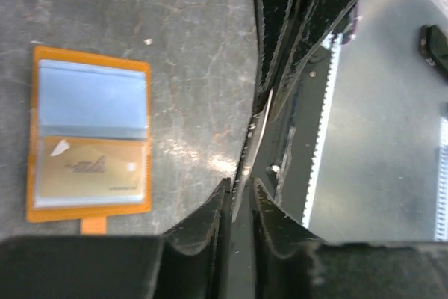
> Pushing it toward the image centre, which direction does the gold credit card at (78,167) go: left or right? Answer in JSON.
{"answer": "right"}
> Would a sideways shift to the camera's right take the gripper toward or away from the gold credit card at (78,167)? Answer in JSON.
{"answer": "away from"}
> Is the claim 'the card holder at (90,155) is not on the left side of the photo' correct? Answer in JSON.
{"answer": "no"}
